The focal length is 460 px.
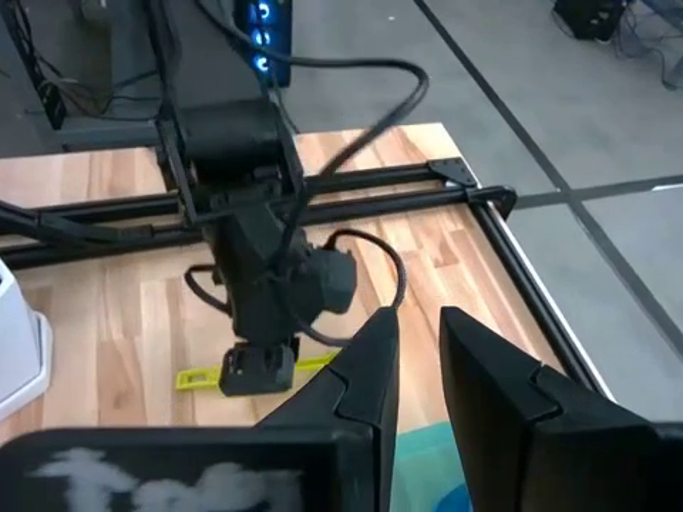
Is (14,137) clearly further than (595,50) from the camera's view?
No

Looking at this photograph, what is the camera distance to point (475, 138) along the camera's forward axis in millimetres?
2219

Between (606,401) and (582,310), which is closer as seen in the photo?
(606,401)

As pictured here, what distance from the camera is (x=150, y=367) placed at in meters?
0.491

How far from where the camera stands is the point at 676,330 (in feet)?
5.263

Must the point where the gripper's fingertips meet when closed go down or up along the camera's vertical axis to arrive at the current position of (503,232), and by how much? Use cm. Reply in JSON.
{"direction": "up", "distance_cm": 5.1}

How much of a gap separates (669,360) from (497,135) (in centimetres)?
127.7

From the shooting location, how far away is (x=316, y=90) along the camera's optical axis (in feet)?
7.616

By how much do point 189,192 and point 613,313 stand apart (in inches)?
68.80

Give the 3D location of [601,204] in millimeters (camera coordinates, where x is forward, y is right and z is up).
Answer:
(2013, 1194, 239)

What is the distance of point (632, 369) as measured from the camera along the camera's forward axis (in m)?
1.489

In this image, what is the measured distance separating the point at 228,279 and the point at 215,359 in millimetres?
232

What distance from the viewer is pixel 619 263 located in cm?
178.9

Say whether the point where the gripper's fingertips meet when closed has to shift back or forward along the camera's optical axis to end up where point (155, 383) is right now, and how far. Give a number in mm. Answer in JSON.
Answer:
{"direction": "forward", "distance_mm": 374}

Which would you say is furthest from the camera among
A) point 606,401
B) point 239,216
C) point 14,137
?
point 14,137

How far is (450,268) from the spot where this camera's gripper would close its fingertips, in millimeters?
515

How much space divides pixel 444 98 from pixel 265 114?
2.313 meters

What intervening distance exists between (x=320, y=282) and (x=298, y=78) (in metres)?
2.265

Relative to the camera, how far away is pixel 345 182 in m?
0.662

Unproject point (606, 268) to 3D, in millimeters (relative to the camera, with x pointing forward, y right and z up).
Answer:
(1766, 1071, -49)

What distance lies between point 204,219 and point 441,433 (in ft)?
0.962

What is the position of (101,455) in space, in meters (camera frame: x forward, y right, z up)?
(0.037, -0.018, -0.015)

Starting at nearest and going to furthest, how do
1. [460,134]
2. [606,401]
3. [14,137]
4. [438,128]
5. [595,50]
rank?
[606,401]
[438,128]
[14,137]
[460,134]
[595,50]

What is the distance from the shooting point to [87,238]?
21.19 inches

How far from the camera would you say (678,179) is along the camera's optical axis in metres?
2.174

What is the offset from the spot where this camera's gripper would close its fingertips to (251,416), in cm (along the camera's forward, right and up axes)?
(36.0, -10.9, -14.1)

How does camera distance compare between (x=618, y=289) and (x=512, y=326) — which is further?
(x=618, y=289)
